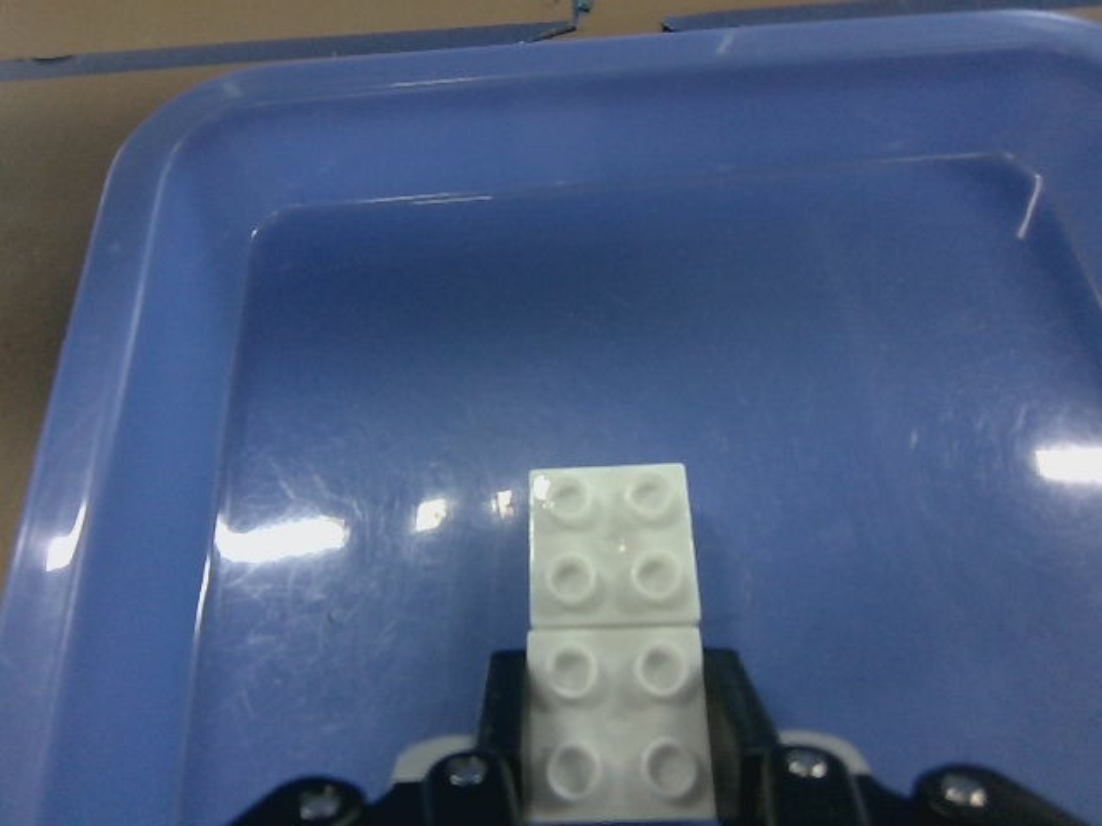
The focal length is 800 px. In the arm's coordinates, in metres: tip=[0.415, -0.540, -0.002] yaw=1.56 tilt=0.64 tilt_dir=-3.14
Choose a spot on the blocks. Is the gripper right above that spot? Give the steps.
Blocks: pixel (612, 653)
Going straight down, the gripper lands at: (613, 701)
Error right in the picture ≈ -0.001 m
Error up in the picture ≈ 0.005 m
Picture right, in the arm's axes = (cos(yaw), sin(yaw)) = (cos(1.56), sin(1.56)) = (0.011, 1.000)
Picture up, in the arm's axes = (-sin(yaw), cos(yaw)) = (-1.000, 0.011)
Move = error right × picture right + error up × picture up = -0.001 × (0.011, 1.000) + 0.005 × (-1.000, 0.011) = (-0.005, -0.001) m
New position = tip + move = (0.415, -0.540) + (-0.005, -0.001) = (0.410, -0.541) m
Distance to move = √((-0.005)² + (-0.001)²) = 0.005 m
Lined up (within 0.02 m)? 0.005 < 0.02, so yes
